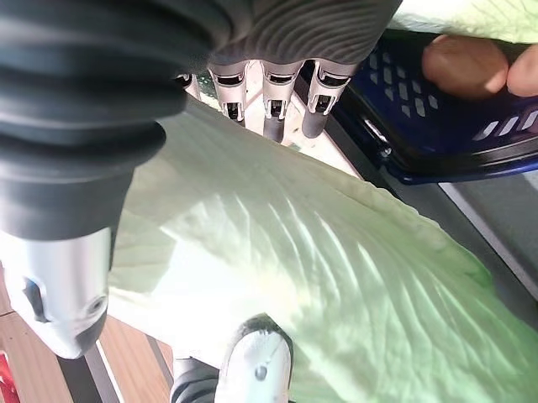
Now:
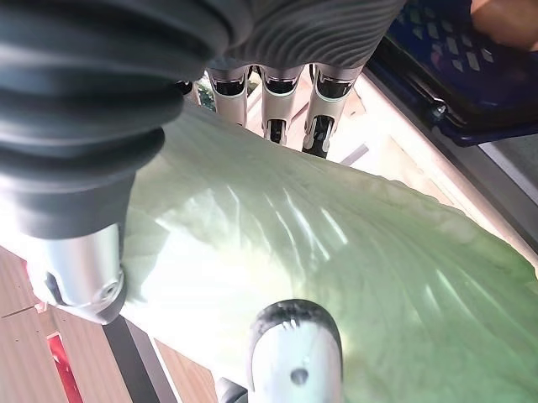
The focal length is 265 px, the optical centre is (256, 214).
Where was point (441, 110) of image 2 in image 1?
[388, 151]
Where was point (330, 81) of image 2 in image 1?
on the gripper
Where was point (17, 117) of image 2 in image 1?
moved
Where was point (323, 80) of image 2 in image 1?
on the gripper
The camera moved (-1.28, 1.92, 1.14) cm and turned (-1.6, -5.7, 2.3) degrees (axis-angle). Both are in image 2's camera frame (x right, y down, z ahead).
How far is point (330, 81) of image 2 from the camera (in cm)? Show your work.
Same point in image 1: it moves with the camera, so can't triangulate
Depth ≈ 11.3 cm
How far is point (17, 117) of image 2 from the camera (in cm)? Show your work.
Same point in image 1: it moved, so can't triangulate
Depth ≈ 4.2 cm
